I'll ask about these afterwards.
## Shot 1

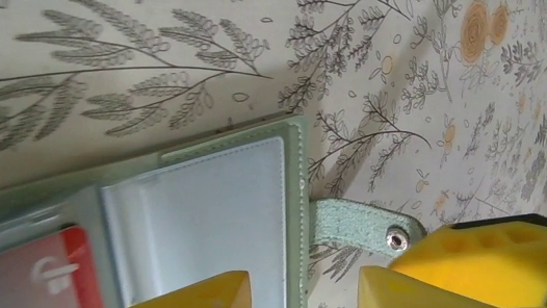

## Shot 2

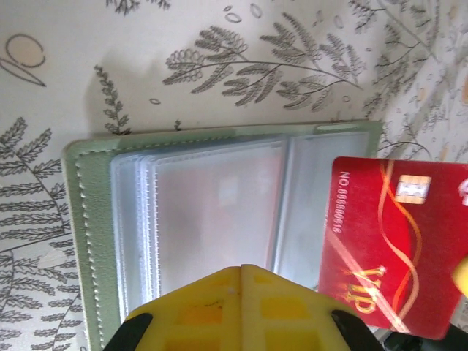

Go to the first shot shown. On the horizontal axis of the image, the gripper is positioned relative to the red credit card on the right.
